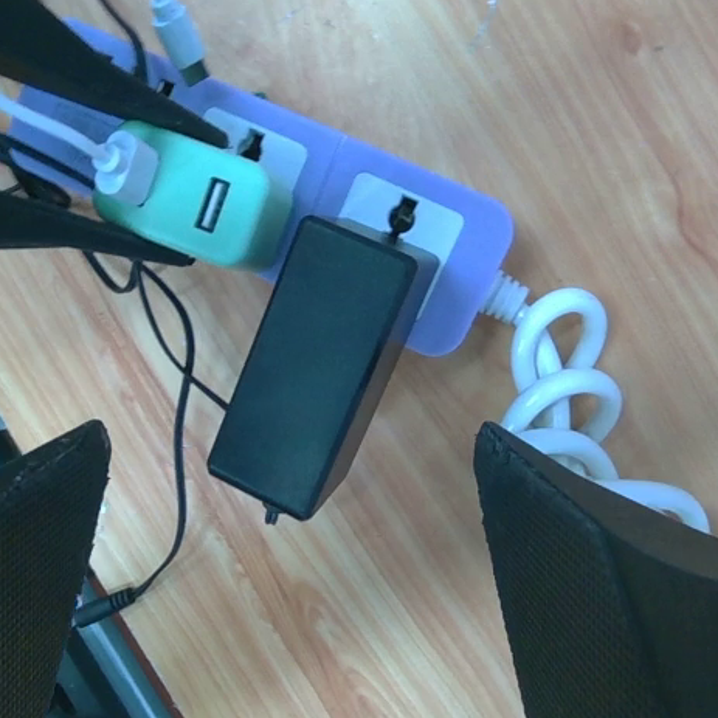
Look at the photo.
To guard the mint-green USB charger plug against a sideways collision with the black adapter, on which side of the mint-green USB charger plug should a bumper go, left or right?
right

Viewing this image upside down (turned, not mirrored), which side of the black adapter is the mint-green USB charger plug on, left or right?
right

